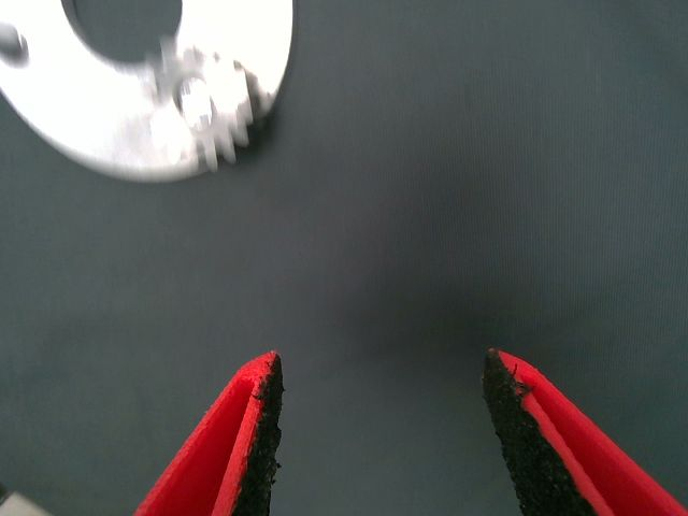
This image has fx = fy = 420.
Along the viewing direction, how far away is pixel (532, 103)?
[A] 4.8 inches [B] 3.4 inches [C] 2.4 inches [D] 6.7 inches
D
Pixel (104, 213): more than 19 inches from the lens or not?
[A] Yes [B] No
B
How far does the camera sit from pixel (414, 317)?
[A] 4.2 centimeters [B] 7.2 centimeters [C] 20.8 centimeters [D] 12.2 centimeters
C
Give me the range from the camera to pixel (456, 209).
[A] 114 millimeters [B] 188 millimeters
B
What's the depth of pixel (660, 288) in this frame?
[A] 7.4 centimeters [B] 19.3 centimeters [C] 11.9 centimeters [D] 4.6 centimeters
B
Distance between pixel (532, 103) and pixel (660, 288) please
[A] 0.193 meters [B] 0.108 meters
B
